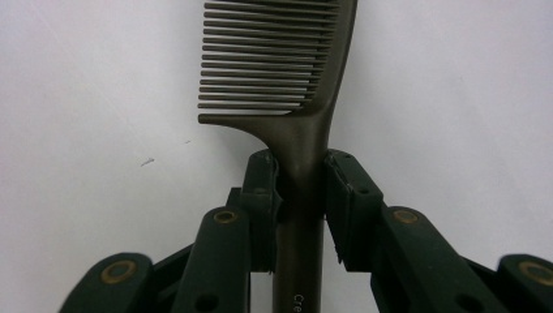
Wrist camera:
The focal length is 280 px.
1. Now find how far the surface at (331,150) is from the surface at (489,211). Report lengths in inches. Roughly is fine.
Around 4in
2. How far back from the lens is the surface at (331,150)? Report lengths in inches. Roughly is fine.
Around 4in
3. Find the distance between the surface at (89,22) and the camera. Report lengths in inches. Roughly is fine.
Around 5in
4. The surface at (309,162) vs the surface at (489,174), which is nearer the lens?
The surface at (309,162)
5. distance camera the surface at (464,172)
Report lengths in inches. Roughly is fine.
Around 5in
